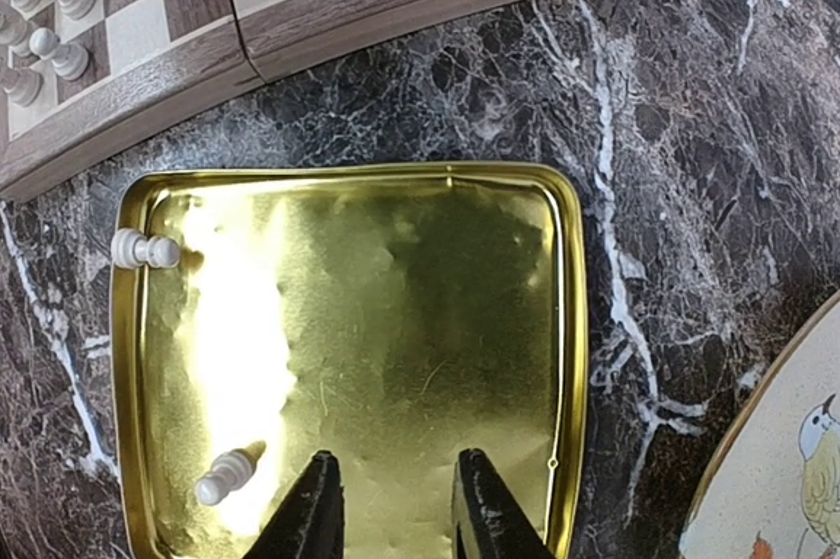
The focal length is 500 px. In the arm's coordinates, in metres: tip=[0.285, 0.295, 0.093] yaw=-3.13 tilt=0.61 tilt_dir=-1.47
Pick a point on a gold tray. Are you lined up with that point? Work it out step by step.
Gold tray: pixel (424, 306)
Where the gripper would land, going straight down: (411, 400)
Offset right in the picture ≈ 0.004 m
Offset up in the picture ≈ 0.034 m
Picture right, in the arm's axes = (cos(yaw), sin(yaw)) = (cos(-3.13), sin(-3.13)) = (-1.000, -0.012)
Picture up, in the arm's axes = (-sin(yaw), cos(yaw)) = (0.012, -1.000)
Move = offset right · picture right + offset up · picture up = 0.004 · (-1.000, -0.012) + 0.034 · (0.012, -1.000) = (-0.004, -0.034) m
Target = tip + move = (0.285, 0.295) + (-0.004, -0.034) = (0.281, 0.261) m
Distance to move = √((-0.004)² + (-0.034)²) = 0.034 m
Lined up (within 0.02 m)? 0.034 ≥ 0.02, so no
